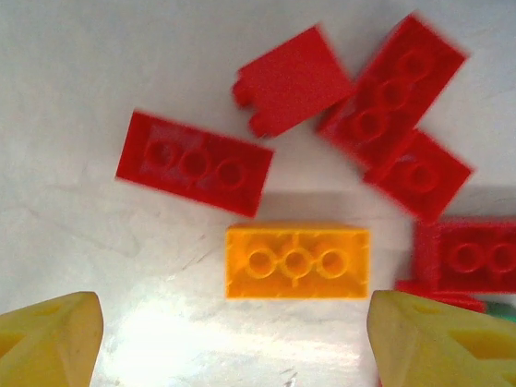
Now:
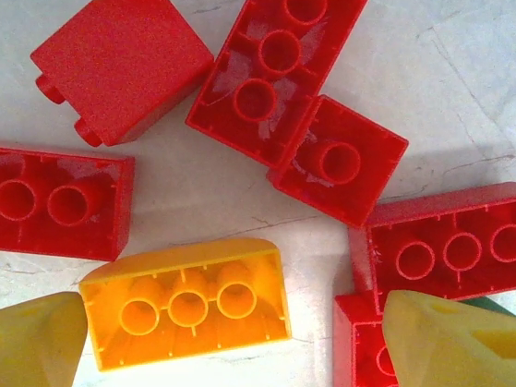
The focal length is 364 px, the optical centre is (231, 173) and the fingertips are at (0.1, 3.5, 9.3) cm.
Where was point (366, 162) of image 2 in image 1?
[441, 180]
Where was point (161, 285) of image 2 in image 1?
[278, 244]
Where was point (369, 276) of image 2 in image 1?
[430, 264]
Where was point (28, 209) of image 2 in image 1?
[202, 172]
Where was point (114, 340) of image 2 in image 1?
[240, 277]
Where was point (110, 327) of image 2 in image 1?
[238, 267]
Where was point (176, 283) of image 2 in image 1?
[291, 244]
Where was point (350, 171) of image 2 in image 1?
[428, 185]
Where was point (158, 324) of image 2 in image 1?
[273, 271]
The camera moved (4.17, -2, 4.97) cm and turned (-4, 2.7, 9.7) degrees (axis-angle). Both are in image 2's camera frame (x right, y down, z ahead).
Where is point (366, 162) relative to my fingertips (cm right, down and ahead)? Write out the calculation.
In image 1: (441, 180)
Lens distortion: small
Without the rotation = (441, 180) rotated by (4, -2.7, -9.7) degrees = (416, 121)
Shift in x = 416 - 366 = 50 px
Pixels from centre = 416 - 231 = 185 px
Depth = (focal length * move right - pixels from centre * move ahead) / shift = (364 * 4.17 - 185 * 4.97) / 50 = (1517.88 - 919.45) / 50 = 598.43 / 50 = 12.0 cm
Right of the camera = (x - centre x) * depth / focal length = (366 - 231) * 12.0 / 364 = 4.5 cm
Down from the camera = (y - centre y) * depth / focal length = (162 - 173) * 12.0 / 364 = -0.4 cm
From the fingertips = (right, down, depth) - fingertips = (4.5, -0.4, 12.0) - (0.1, 3.5, 9.3) = (4.4, -3.9, 2.7) cm
Between the fingers? no
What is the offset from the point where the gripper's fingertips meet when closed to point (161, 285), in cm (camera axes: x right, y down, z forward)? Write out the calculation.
In image 1: (278, 244)
Lens distortion: small
Without the rotation = (278, 244) rotated by (4, -2.7, -9.7) degrees = (269, 210)
Shift in x = 269 - 161 = 108 px
Pixels from centre = 269 - 231 = 38 px
Depth = (focal length * move right - pixels from centre * move ahead) / shift = (364 * 4.17 - 38 * 4.97) / 108 = (1517.88 - 188.86) / 108 = 1329.02 / 108 = 12.3 cm
Right of the camera = (x - centre x) * depth / focal length = (161 - 231) * 12.3 / 364 = -2.4 cm
Down from the camera = (y - centre y) * depth / focal length = (285 - 173) * 12.3 / 364 = 3.8 cm
From the fingertips = (right, down, depth) - fingertips = (-2.4, 3.8, 12.3) - (0.1, 3.5, 9.3) = (-2.5, 0.3, 3.0) cm
Between the fingers? no
